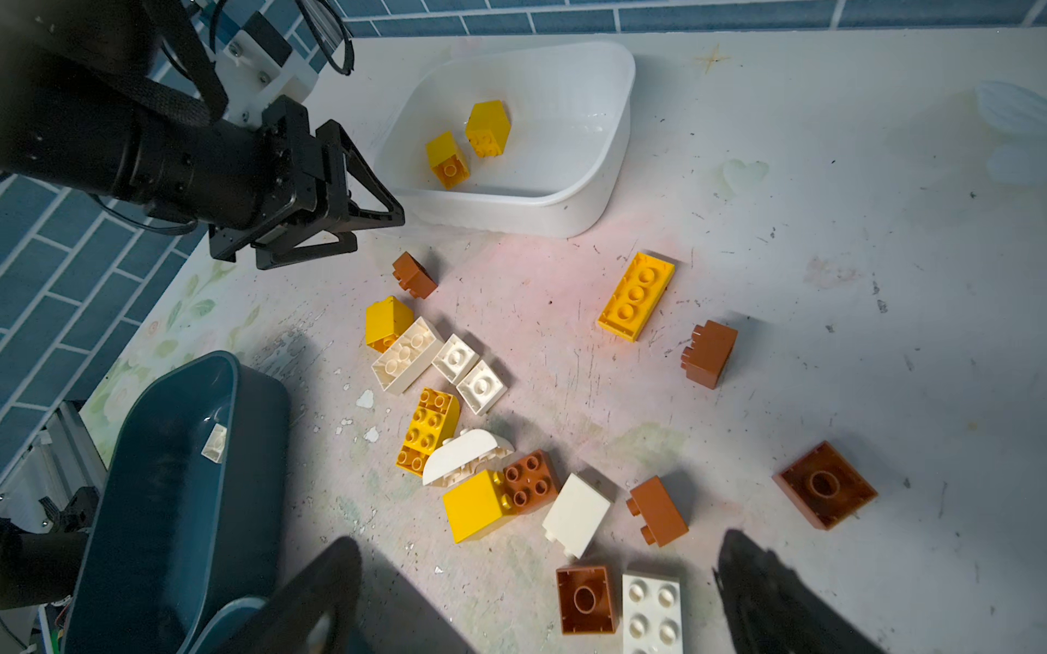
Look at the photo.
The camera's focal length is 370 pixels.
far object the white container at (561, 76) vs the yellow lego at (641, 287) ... white container
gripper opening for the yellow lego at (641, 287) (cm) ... 3.3
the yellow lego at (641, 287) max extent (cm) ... 6.7
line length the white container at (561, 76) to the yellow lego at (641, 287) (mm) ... 220
